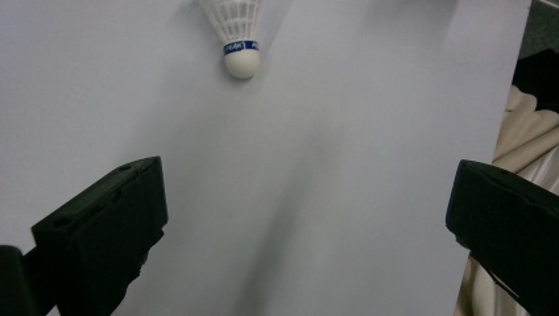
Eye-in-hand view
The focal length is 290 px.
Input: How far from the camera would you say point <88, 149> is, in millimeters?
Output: 203
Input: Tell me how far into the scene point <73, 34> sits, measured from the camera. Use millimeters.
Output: 218
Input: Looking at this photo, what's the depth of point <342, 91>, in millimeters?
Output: 224
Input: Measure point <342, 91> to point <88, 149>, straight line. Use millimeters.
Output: 192
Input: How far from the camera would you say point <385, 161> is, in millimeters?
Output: 215
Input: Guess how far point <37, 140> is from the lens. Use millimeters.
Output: 202
